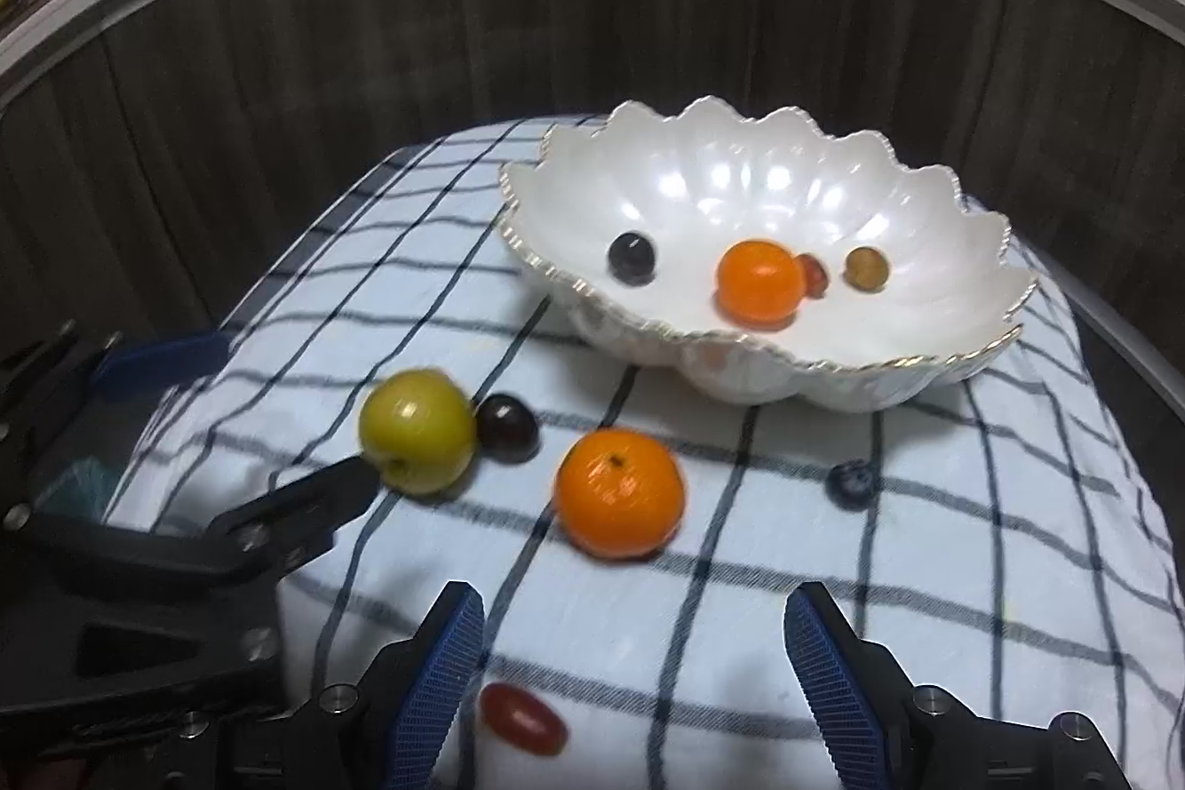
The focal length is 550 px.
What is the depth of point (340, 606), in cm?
17.7
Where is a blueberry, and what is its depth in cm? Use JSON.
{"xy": [850, 484], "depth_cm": 20.5}
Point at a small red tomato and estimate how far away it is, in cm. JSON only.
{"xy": [515, 713], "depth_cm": 14.8}
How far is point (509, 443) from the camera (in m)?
0.213
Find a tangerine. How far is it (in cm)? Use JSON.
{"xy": [618, 492], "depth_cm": 17.8}
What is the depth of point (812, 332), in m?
0.269
